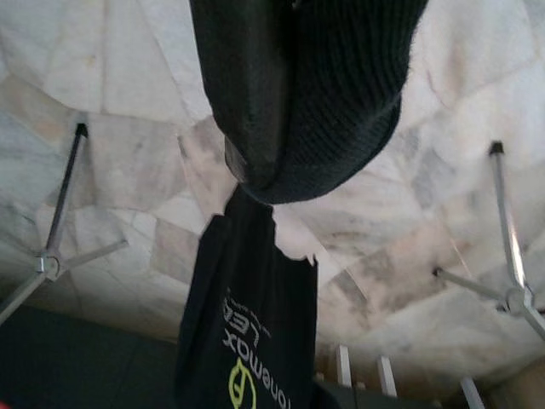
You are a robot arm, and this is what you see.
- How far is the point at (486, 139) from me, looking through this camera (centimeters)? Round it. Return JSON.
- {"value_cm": 82}
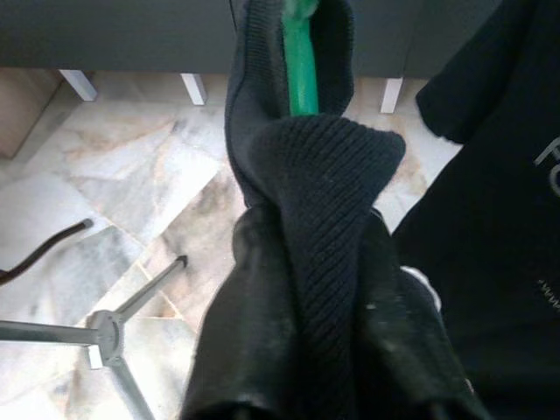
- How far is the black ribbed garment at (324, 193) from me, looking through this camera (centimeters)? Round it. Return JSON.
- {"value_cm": 6}
